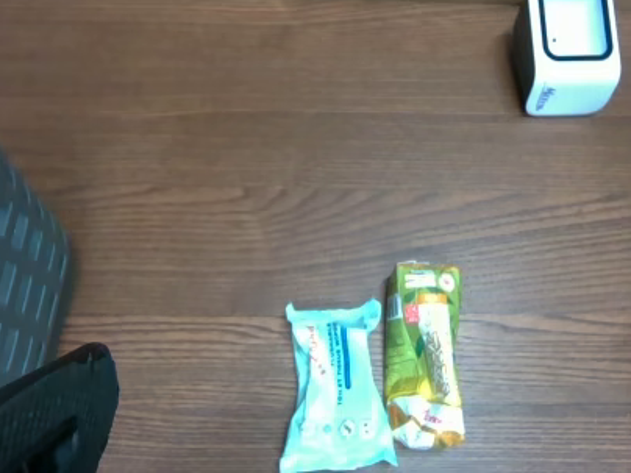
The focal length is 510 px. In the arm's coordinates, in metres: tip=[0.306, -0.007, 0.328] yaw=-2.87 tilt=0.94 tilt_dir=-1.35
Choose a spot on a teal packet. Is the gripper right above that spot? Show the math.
Teal packet: at (338, 440)
Where the gripper would land: (338, 434)
Gap right in the picture ≈ 0.000 m
Gap up in the picture ≈ -0.004 m
Picture right, in the arm's axes = (cos(yaw), sin(yaw)) = (cos(-2.87), sin(-2.87)) = (-0.963, -0.268)
Picture up, in the arm's axes = (-sin(yaw), cos(yaw)) = (0.268, -0.963)
Move = gap right × picture right + gap up × picture up = 0.000 × (-0.963, -0.268) + (-0.004) × (0.268, -0.963) = (-0.001, 0.004) m
Target = tip + move = (0.306, -0.007) + (-0.001, 0.004) = (0.305, -0.003) m
Length of the move = √((-0.001)² + 0.004²) = 0.004 m
Lined up (within 0.02 m)? 0.004 < 0.02, so yes
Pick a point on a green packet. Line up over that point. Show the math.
Green packet: at (425, 284)
Where the gripper would land: (338, 434)
Gap right in the picture ≈ 0.064 m
Gap up in the picture ≈ 0.107 m
Picture right, in the arm's axes = (cos(yaw), sin(yaw)) = (cos(-2.87), sin(-2.87)) = (-0.963, -0.268)
Picture up, in the arm's axes = (-sin(yaw), cos(yaw)) = (0.268, -0.963)
Move = gap right × picture right + gap up × picture up = 0.064 × (-0.963, -0.268) + 0.107 × (0.268, -0.963) = (-0.033, -0.120) m
Target = tip + move = (0.306, -0.007) + (-0.033, -0.120) = (0.273, -0.127) m
Length of the move = √((-0.033)² + (-0.120)²) = 0.124 m
Lined up before moving (within 0.02 m)? 0.124 ≥ 0.02, so no
